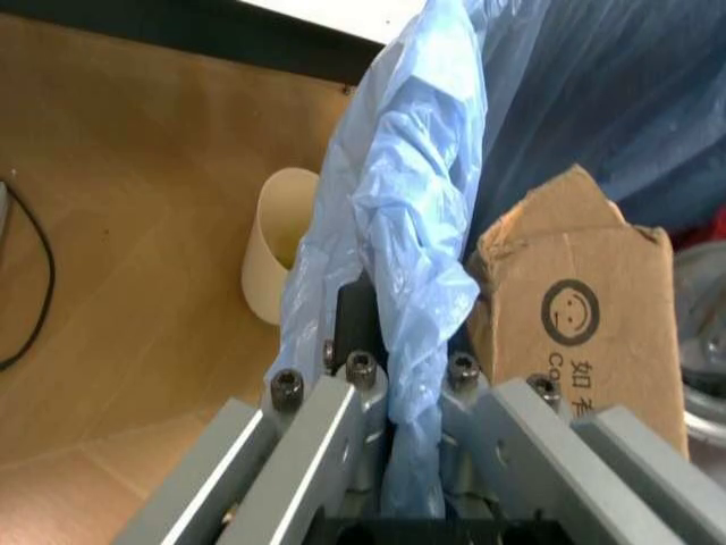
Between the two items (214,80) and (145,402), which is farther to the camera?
(214,80)

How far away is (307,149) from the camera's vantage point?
124.0 cm

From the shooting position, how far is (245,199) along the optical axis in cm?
105.9

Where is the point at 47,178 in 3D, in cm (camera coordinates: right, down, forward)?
(-70.0, -15.9, 81.6)

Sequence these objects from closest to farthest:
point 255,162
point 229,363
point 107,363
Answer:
point 107,363 → point 229,363 → point 255,162

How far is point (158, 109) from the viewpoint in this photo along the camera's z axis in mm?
1011

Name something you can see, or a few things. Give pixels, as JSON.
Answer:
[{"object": "torn cardboard box", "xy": [590, 319]}]

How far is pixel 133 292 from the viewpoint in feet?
2.732

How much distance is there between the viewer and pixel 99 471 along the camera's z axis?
0.703 metres

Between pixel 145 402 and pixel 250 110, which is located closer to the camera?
pixel 145 402

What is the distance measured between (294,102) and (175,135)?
42.3 cm

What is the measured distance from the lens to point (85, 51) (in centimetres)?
95.3

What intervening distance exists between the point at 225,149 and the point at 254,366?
0.493m

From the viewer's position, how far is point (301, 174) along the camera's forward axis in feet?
2.762

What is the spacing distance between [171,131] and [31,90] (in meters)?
0.297

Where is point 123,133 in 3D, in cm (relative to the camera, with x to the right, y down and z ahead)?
(-60.7, -27.0, 93.7)

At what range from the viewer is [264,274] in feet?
2.649

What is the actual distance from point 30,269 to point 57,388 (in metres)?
0.198
